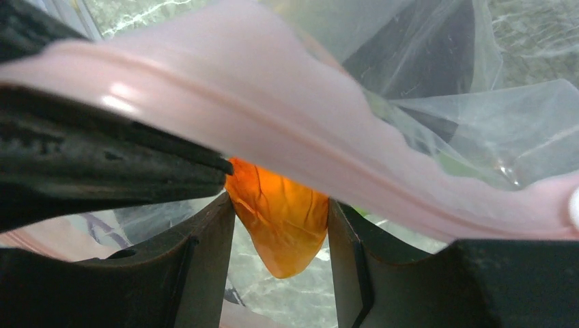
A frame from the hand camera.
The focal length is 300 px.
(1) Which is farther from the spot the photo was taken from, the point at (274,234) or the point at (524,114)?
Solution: The point at (524,114)
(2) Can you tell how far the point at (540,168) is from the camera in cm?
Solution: 24.4 cm
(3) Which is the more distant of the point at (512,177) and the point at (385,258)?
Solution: The point at (512,177)
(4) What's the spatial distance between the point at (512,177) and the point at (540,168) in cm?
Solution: 2.1 cm
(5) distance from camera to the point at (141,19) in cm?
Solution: 38.0 cm
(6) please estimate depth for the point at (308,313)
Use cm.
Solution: 33.8 cm
